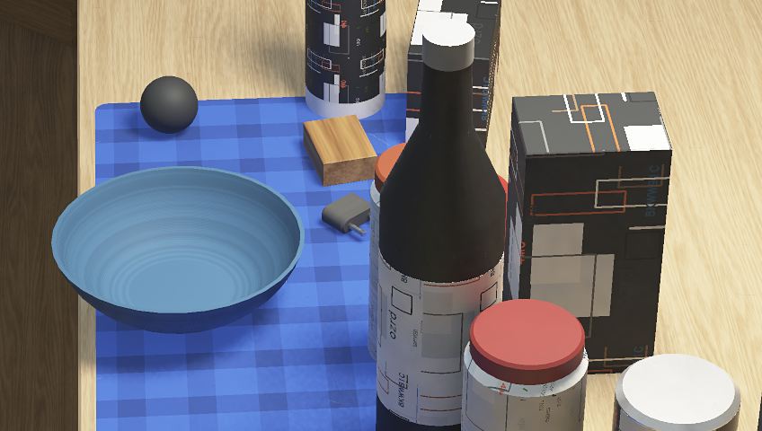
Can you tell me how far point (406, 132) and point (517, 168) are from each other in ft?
0.927

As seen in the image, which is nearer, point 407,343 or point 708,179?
point 407,343

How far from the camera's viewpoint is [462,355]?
64.78 inches

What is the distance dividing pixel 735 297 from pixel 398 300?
32.2 centimetres

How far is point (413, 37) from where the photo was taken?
6.467ft

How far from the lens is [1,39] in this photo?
340.1cm

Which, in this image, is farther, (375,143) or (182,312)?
(375,143)

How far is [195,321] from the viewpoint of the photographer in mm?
1760

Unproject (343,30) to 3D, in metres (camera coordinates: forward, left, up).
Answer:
(1.982, 0.027, 0.136)

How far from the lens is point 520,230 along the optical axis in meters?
1.715

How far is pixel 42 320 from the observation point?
9.615 ft

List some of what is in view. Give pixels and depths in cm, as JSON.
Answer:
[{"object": "jar", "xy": [525, 369], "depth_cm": 158.0}, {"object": "box", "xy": [590, 215], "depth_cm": 170.7}]

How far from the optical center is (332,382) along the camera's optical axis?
69.73 inches

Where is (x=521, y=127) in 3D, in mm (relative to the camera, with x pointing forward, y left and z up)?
(1699, -88, 55)

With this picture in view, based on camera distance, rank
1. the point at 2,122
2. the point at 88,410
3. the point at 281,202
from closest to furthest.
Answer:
1. the point at 88,410
2. the point at 281,202
3. the point at 2,122

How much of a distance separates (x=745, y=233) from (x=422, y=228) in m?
0.400

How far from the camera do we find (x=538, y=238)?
1.714 metres

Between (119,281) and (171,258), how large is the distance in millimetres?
44
